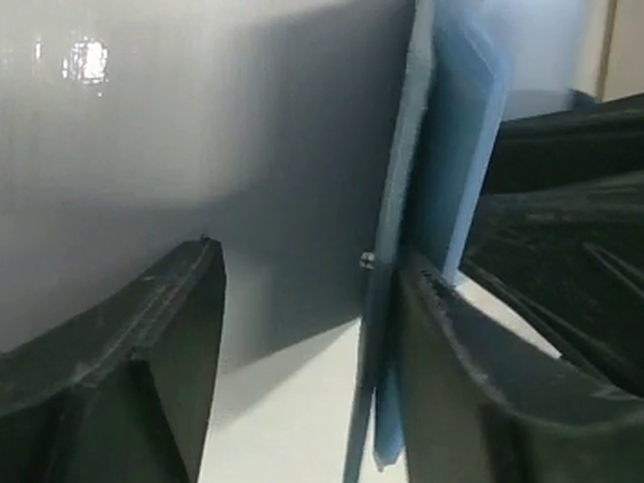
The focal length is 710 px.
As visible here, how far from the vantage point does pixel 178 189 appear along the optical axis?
0.14m

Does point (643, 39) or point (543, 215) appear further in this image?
point (643, 39)

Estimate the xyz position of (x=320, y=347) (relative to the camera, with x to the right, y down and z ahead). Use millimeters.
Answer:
(-1, 31, 213)

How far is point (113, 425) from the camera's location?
0.272ft

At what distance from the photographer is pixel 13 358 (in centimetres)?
8.6

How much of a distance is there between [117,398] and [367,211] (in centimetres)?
12.5

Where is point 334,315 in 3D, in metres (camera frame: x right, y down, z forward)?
(0.003, 0.021, 0.211)

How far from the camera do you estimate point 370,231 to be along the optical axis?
207 millimetres

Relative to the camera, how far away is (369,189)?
0.20 m

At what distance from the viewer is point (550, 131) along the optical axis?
0.632ft

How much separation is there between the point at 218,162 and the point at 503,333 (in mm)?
73

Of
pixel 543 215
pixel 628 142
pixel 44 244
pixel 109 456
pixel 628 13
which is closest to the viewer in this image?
pixel 109 456

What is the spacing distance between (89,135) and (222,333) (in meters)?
0.07

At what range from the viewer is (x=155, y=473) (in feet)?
0.34

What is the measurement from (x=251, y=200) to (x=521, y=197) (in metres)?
0.06

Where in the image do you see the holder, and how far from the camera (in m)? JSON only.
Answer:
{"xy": [425, 187], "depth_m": 0.139}

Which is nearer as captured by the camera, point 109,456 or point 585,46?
point 109,456

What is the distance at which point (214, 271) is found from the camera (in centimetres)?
14.2
